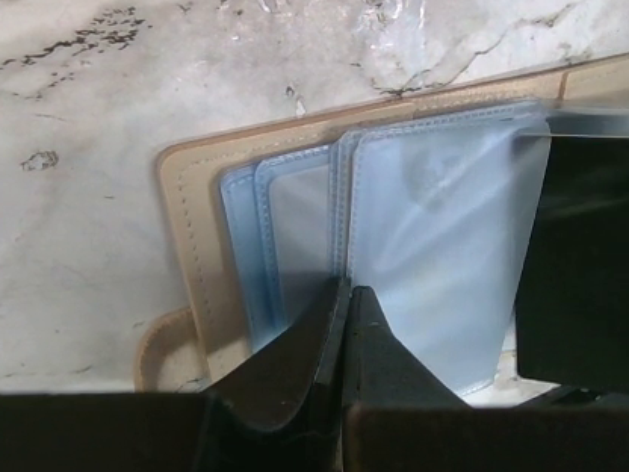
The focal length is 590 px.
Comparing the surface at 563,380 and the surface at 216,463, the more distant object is the surface at 563,380.
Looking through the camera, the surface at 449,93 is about one hundred thirty-nine millimetres away.
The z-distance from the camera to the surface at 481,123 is one hundred thirty-nine millimetres.
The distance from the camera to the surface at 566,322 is one hundred sixty-eight millimetres.
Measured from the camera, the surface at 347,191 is one hundred thirty-eight millimetres away.
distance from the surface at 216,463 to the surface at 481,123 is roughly one hundred seventeen millimetres
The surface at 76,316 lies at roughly one hundred thirty-five millimetres from the camera.
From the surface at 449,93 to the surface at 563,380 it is ninety-eight millimetres.
